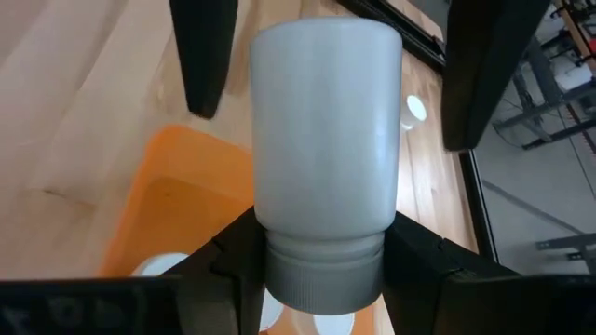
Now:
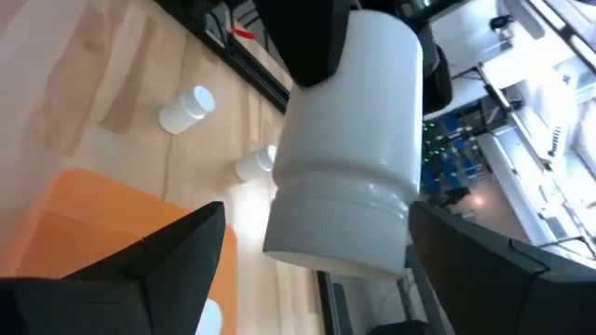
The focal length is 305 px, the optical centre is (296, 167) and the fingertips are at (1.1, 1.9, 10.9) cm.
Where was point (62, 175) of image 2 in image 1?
[164, 130]
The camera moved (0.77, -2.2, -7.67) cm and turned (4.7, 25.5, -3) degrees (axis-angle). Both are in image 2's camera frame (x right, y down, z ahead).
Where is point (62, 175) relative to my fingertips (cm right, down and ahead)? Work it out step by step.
In image 1: (164, 130)
Lens distortion: small
Corrected for the turn = (164, 130) rotated by (-4.7, -25.5, 3) degrees = (-48, 132)
Shift in x = -48 - 62 = -110 px
Pixels from centre = -48 - 296 = -344 px
Depth = (focal length · move right - pixels from centre · move ahead) / shift = (305 · 0.77 - (-344) · (-7.67)) / (-110) = (234.85 - 2638.48) / (-110) = -2403.63 / (-110) = 21.9 cm
Right of the camera ≈ -17.1 cm
Down from the camera ≈ 0.6 cm
Offset = (right, down, depth) - fingertips = (-17.1, 0.6, 21.9) - (1.1, 1.9, 10.9) = (-18.2, -1.3, 11.0) cm
Between the fingers? no
